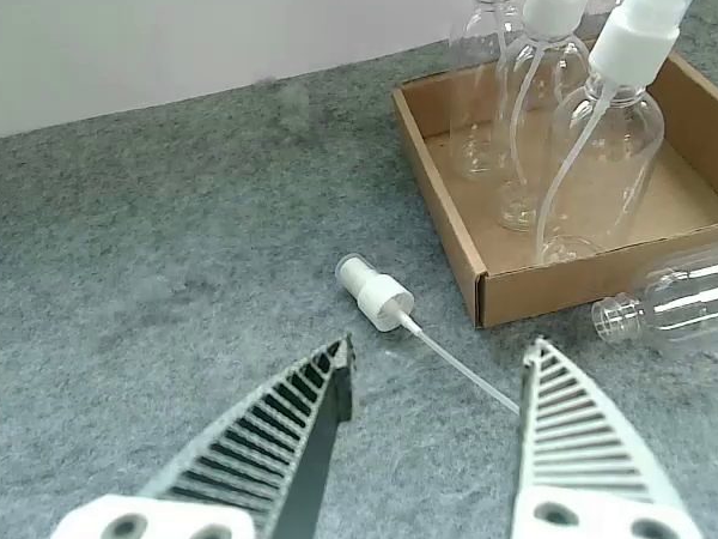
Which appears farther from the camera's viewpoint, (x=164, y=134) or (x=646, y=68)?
(x=164, y=134)

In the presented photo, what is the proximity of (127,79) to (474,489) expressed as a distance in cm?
38.0

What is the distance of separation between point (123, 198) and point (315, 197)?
131mm

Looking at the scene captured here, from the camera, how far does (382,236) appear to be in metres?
0.30

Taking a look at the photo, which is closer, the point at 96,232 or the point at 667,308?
the point at 667,308

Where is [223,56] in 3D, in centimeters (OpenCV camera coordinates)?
(-10.2, -16.0, 41.1)

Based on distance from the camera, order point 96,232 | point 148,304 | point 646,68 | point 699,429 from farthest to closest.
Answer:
1. point 96,232
2. point 148,304
3. point 699,429
4. point 646,68

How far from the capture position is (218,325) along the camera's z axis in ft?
0.92

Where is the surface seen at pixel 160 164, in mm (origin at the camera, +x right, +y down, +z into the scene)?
(-137, -72, 377)

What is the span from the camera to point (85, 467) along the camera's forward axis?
0.24 meters

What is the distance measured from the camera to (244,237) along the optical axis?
12.54 inches

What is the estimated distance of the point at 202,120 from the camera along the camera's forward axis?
0.41 meters

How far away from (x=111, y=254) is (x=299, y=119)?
156 millimetres

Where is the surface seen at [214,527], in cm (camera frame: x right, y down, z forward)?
(-1.9, 3.4, 7.1)

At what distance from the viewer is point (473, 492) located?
0.682 ft

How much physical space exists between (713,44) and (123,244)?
41.0cm

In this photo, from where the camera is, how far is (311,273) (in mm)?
292

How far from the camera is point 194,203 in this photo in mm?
346

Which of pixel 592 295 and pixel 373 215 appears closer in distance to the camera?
pixel 592 295

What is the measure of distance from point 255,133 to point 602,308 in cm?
26.1

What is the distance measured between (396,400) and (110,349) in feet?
0.50

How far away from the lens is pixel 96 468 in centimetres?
24.0

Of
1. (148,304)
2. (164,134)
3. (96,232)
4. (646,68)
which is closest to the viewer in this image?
(646,68)
